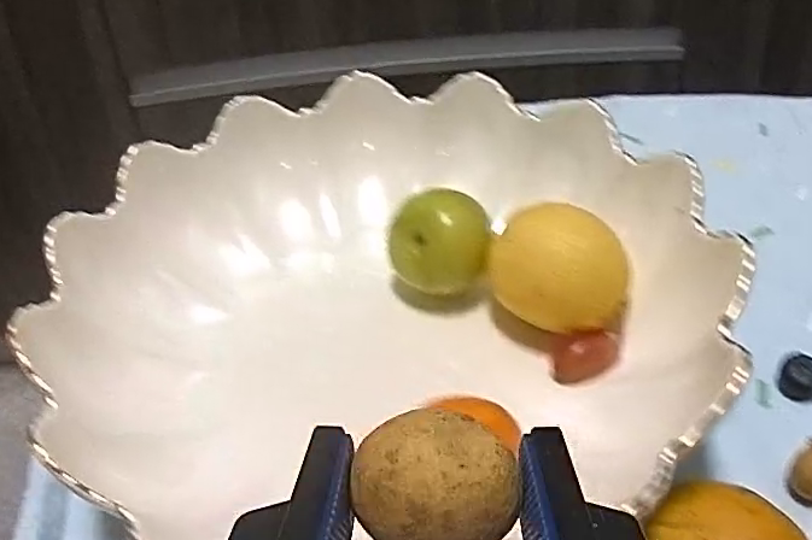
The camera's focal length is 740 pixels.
### If I exchange the positions of the blueberry and the small red fruit @ x=586, y=354, which way does the blueberry travel in this photo, right or left?
Left

### If this photo were printed on clear film and viewed from the front, would the blueberry be on the left or right of the lemon?
Right

### Were the photo reflected across its horizontal midline, where would the lemon end up, left or right?
Right

### Suppose the small red fruit @ x=586, y=354 and the green fruit @ x=439, y=240 swapped positions. From the camera's view, which side of the small red fruit @ x=586, y=354 would the green fruit @ x=439, y=240 sit on, left or right?
Right

### Counting pixel rows from the top of the image, which of the lemon or the small red fruit @ x=586, y=354 has the higher row index?
The small red fruit

### Rotating the picture 90 degrees counterclockwise, which would sit farther right, the small red fruit @ x=586, y=354 or the green fruit @ x=439, y=240?
The small red fruit

